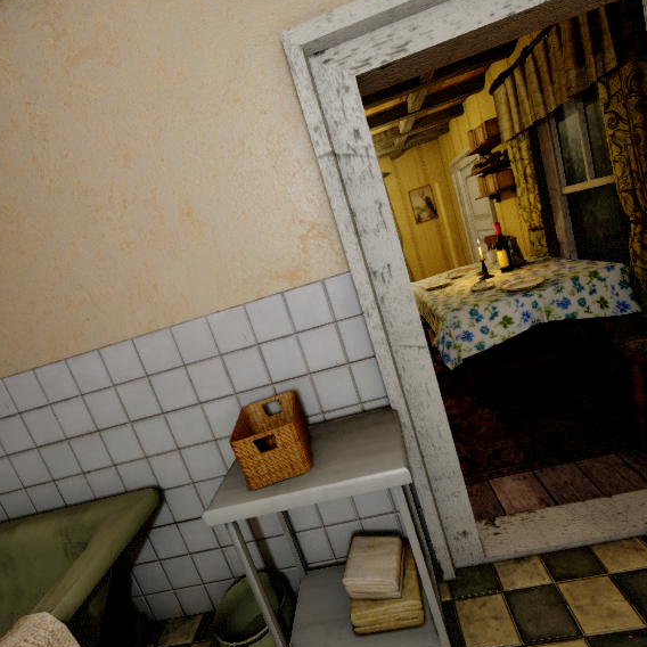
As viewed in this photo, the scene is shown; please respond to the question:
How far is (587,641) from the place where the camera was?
4.19 feet

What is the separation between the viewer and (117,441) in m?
1.73

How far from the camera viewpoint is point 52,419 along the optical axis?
5.70 ft

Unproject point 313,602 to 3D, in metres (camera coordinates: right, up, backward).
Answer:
(-0.04, -1.22, -1.60)

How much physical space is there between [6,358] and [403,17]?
2151 mm

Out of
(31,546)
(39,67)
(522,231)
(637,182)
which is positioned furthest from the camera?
(522,231)

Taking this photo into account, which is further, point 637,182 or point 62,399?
point 637,182

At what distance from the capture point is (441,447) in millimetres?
1569

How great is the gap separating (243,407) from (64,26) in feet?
5.17

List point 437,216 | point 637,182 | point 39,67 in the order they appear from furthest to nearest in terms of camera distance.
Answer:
point 437,216 > point 637,182 > point 39,67

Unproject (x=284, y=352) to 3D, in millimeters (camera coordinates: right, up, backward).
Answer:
(-166, -123, -1551)

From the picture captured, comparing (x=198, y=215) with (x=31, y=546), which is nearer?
(x=198, y=215)

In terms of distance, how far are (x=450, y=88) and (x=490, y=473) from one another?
164 inches

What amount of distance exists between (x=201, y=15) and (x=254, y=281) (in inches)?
37.9

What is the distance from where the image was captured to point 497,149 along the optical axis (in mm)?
4306

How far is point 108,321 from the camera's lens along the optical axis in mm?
1600

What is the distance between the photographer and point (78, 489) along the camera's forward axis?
1.81 meters

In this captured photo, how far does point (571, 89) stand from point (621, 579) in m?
2.78

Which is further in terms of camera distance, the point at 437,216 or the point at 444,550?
the point at 437,216

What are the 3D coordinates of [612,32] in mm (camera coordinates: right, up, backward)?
(1656, 1667, -2061)

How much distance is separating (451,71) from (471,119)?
161 centimetres

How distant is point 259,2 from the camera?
1276 mm

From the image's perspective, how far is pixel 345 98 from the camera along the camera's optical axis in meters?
1.31
